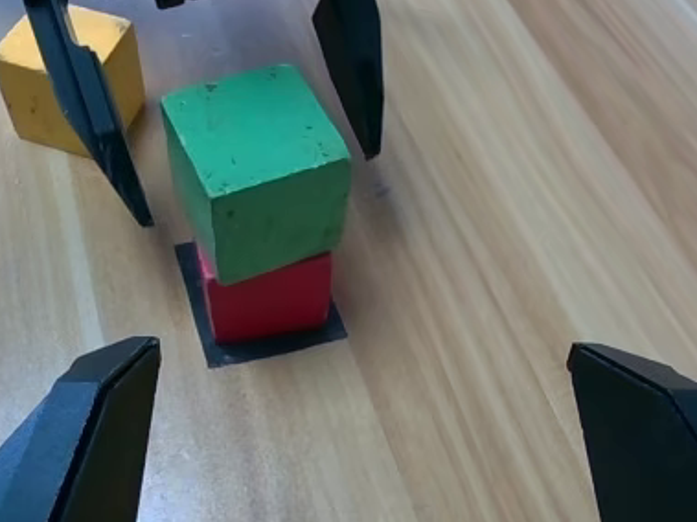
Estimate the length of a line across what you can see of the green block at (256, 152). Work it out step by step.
True size ≈ 5.4 cm
Edge pixels: (231, 77), (293, 262)
Size in the image = √((293 − 231)² + (262 − 77)²) = 195 px
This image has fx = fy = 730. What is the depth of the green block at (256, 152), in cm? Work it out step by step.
Distance = focal length × true size ÷ size in the image = 730 × 5.4 ÷ 195 = 20.2 cm
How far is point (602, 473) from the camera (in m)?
0.117
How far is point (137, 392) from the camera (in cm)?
11.4
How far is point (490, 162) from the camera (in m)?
0.296
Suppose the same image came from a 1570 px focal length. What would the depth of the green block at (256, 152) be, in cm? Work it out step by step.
Distance = focal length × true size ÷ size in the image = 1570 × 5.4 ÷ 195 = 43.5 cm
